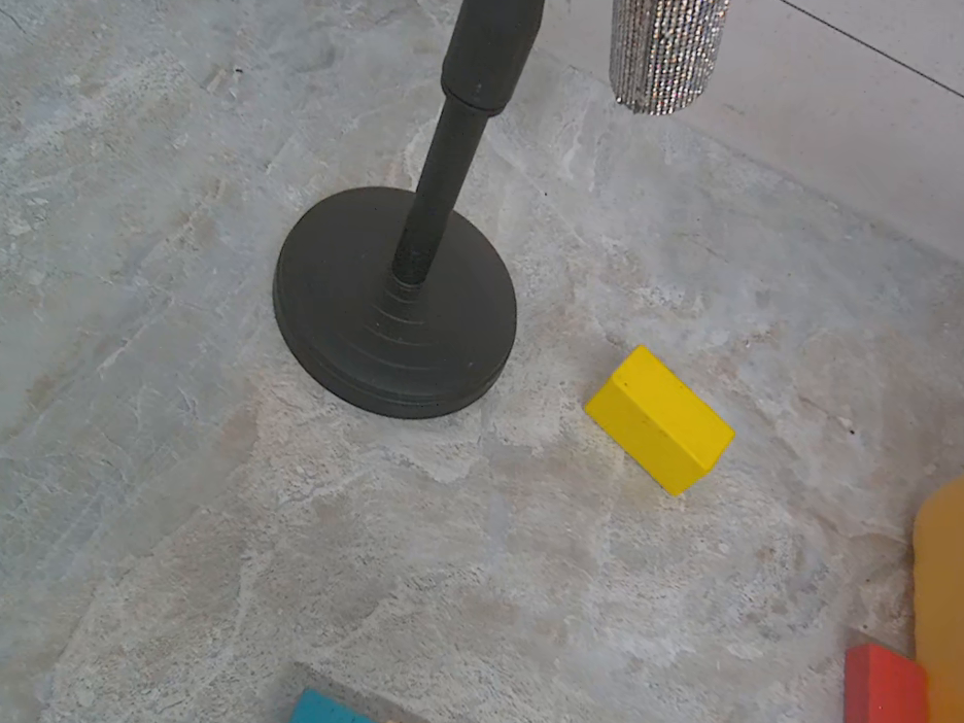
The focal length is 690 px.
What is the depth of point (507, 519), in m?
0.286
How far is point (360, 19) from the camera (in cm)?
39.0
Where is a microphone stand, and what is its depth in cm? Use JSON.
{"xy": [396, 295], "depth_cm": 29.3}
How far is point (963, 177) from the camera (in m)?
0.430
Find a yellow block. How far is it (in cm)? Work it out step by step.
Location: (657, 418)
Edge pixels: (611, 377), (710, 469)
Apparent size = sqrt((710 - 611)^2 + (469 - 377)^2) = 135 px
True size: about 5.5 cm
Distance from the camera = focal length * true size / apparent size = 690 * 5.5 / 135 = 28.1 cm
